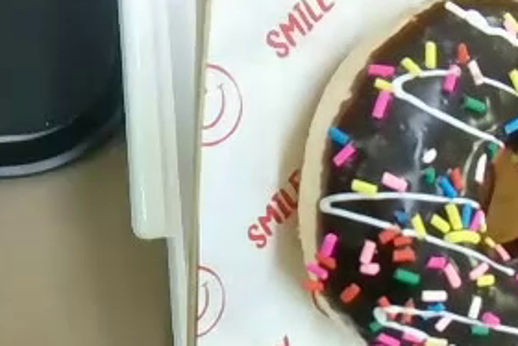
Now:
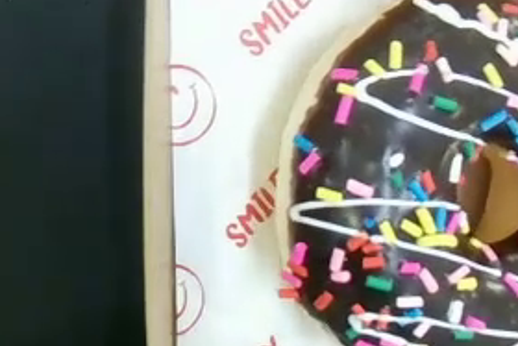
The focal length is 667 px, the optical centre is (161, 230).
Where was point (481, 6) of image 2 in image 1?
moved
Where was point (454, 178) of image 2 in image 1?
moved
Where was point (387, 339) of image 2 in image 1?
moved
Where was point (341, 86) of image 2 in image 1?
moved
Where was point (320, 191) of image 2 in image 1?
moved
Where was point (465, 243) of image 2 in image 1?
moved
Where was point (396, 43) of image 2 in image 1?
moved
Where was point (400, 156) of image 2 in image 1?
moved
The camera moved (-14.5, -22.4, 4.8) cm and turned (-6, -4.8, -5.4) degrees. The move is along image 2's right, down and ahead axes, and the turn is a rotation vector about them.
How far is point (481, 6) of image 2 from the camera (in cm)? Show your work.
Same point in image 1: it moved, so can't triangulate
Depth ≈ 11.7 cm
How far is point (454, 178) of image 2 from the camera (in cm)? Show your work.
Same point in image 1: it moved, so can't triangulate
Depth ≈ 12.0 cm
